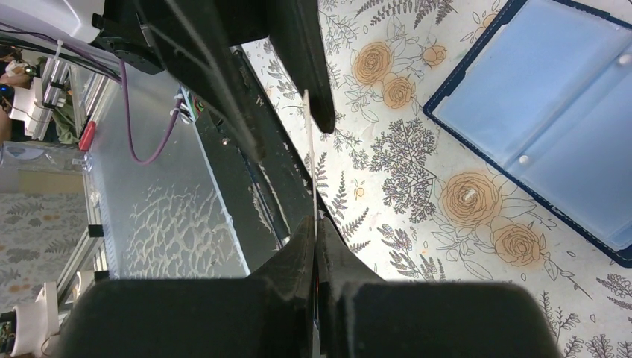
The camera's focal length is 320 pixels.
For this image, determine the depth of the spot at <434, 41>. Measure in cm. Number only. 25.6
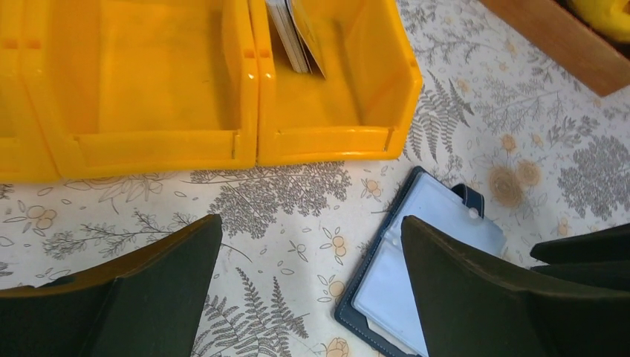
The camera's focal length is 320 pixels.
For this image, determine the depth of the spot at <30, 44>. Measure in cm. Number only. 16.6
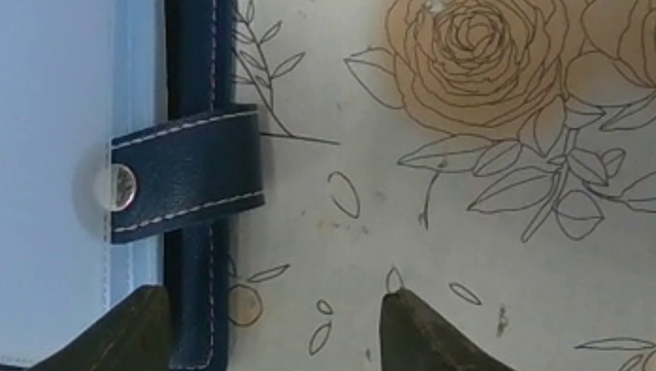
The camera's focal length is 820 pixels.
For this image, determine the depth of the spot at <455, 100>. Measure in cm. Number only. 17.3
